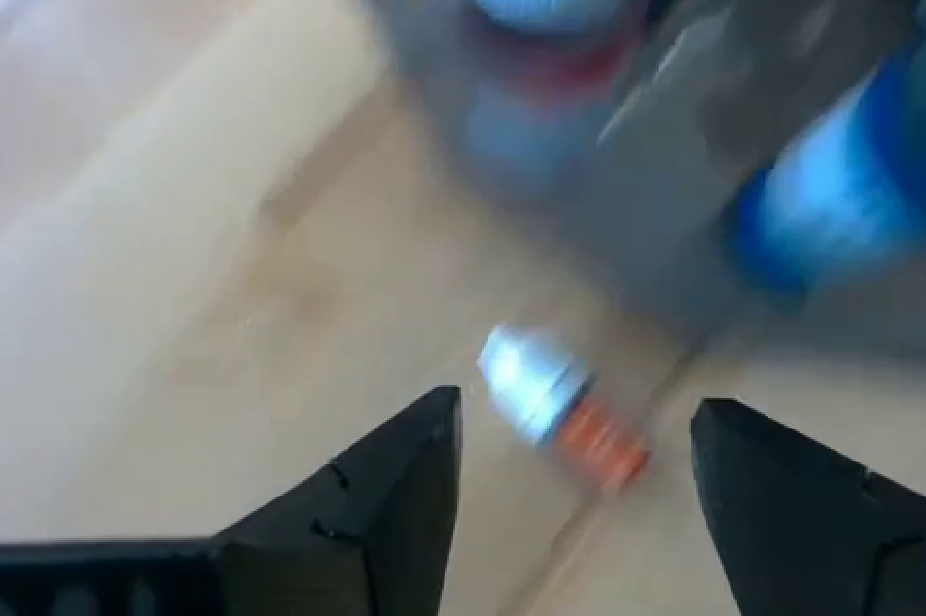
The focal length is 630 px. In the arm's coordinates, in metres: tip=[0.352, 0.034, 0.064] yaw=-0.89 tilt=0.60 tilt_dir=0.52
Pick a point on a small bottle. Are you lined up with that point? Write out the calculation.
Small bottle: at (539, 379)
Where the gripper would land, going straight down: (539, 433)
Offset right in the image ≈ 0.000 m
Offset up in the image ≈ 0.014 m
Image right, in the arm's axes = (cos(yaw), sin(yaw)) = (cos(-0.89), sin(-0.89)) = (0.629, -0.777)
Image up, in the arm's axes = (-sin(yaw), cos(yaw)) = (0.777, 0.629)
Move = offset right × image right + offset up × image up = 0.000 × (0.629, -0.777) + 0.014 × (0.777, 0.629) = (0.011, 0.009) m
Goal = tip + move = (0.352, 0.034) + (0.011, 0.009) = (0.363, 0.043) m
Distance to move = √(0.011² + 0.009²) = 0.014 m
Lined up (within 0.02 m)? 0.014 < 0.02, so yes
